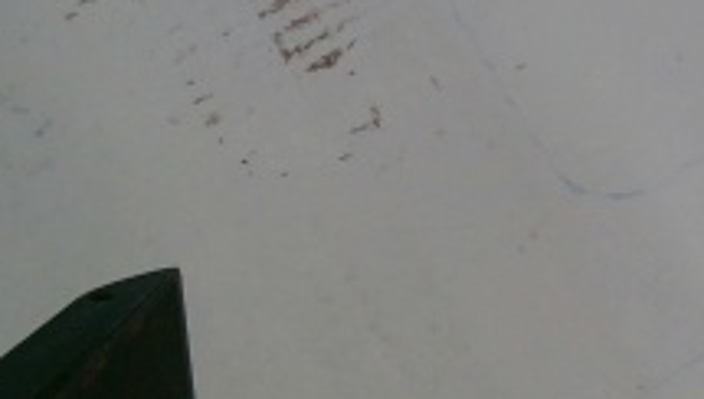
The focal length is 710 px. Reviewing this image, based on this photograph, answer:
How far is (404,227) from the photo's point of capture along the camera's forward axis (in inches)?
11.68

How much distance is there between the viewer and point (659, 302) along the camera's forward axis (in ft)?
0.941

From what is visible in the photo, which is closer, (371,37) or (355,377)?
(355,377)

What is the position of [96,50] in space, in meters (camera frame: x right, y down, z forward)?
(-0.105, -0.062, 0.318)

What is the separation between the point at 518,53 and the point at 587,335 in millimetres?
128

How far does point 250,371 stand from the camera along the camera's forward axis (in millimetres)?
282

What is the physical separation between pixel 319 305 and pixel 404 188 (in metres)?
0.061

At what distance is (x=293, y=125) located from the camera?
0.309 metres

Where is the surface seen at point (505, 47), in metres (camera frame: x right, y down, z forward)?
(0.069, -0.068, 0.318)

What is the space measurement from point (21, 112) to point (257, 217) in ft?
0.346

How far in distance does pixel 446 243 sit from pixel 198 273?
0.333 feet

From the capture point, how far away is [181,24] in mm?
321

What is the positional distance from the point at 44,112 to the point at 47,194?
3.5cm

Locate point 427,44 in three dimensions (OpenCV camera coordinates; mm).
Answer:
(34, -68, 318)

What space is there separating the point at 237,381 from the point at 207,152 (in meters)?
0.095

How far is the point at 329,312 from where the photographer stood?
28.8 centimetres

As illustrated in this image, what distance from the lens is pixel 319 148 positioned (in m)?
0.306

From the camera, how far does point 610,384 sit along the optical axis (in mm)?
278

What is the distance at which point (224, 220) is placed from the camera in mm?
298
